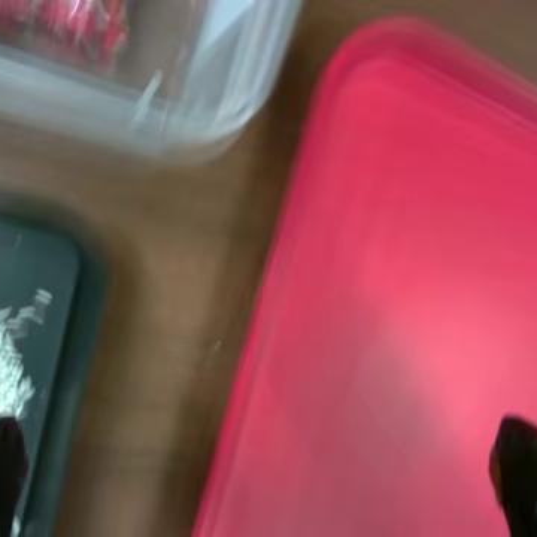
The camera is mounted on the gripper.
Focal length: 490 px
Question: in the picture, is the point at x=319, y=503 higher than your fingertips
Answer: no

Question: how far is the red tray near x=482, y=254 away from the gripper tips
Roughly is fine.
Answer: 0.23 meters

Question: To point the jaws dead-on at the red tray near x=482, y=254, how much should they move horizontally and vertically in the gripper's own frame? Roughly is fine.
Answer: right: 0.13 meters / down: 0.04 meters

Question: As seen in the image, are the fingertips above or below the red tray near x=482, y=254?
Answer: below

